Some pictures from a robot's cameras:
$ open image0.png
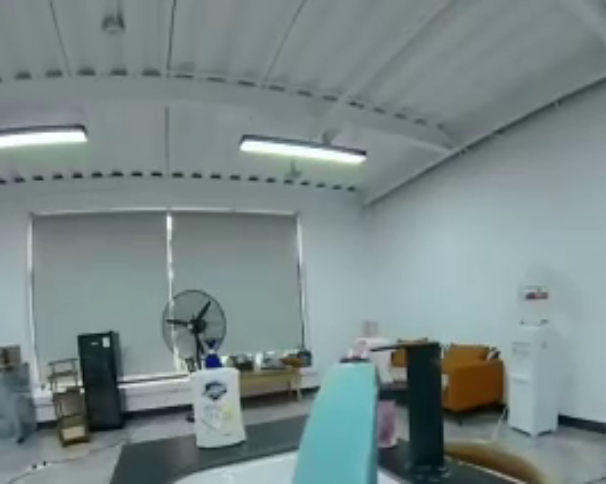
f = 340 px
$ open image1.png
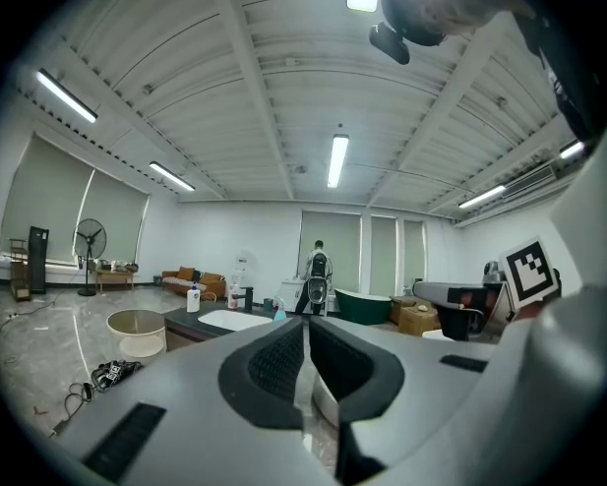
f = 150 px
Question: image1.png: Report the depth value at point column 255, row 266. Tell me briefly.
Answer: About 11.3 feet.

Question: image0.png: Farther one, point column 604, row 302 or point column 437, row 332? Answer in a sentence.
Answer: Point column 437, row 332 is further.

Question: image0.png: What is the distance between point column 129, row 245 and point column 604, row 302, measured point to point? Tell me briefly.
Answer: Estimated: 15.7 feet.

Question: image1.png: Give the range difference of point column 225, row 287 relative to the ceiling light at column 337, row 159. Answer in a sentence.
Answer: That's about 5.4 feet.

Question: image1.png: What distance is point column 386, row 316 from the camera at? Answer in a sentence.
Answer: It's 8.8 feet away.

